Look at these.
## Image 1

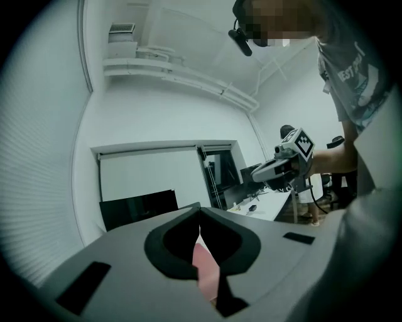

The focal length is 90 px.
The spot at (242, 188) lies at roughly 1.3 meters from the camera.
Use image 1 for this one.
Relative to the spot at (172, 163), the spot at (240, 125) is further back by 0.9 meters.
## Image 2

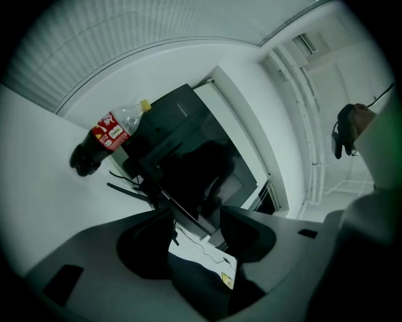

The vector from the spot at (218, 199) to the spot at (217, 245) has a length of 0.5 meters.
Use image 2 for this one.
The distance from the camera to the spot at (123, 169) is 0.4 meters.
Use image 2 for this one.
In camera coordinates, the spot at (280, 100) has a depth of 1.1 meters.
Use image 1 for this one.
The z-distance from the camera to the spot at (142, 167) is 1.0 meters.
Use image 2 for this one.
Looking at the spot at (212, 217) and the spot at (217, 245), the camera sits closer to the spot at (212, 217).
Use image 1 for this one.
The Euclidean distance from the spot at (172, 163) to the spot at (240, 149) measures 1.3 meters.
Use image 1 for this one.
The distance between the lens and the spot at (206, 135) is 1.4 meters.
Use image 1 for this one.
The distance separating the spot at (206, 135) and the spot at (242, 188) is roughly 1.0 meters.
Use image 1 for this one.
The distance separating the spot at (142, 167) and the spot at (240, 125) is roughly 2.2 meters.
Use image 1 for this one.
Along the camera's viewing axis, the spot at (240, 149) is 1.7 meters out.
